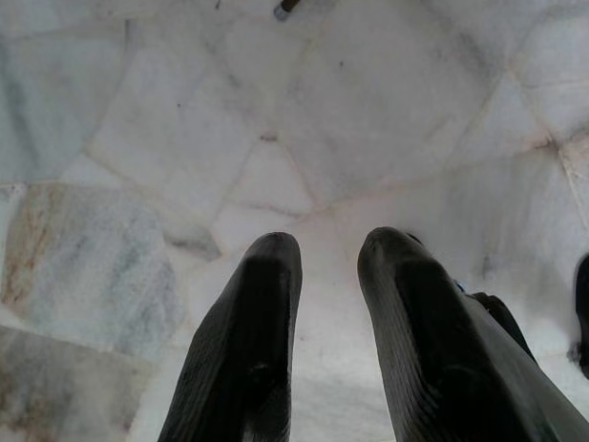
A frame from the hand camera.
Prompt: How far off is the point at 367,282 from whoever took this picture? I need it in millimetres.
Response: 93 mm

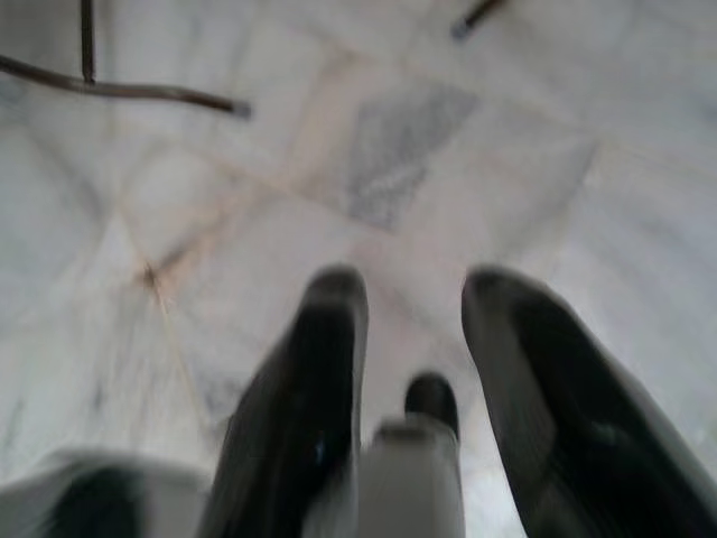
Prompt: How far off is the point at 95,207 from whoever took this picture? I need it in millimetres.
Response: 828 mm

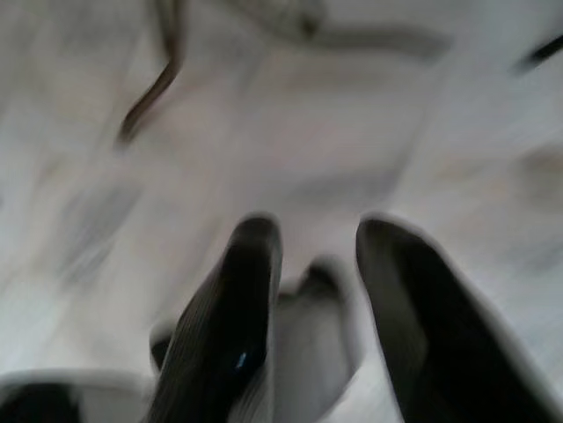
Prompt: How far off is the point at 102,140 from whoever took this picture? I need it in millimetres.
Response: 782 mm

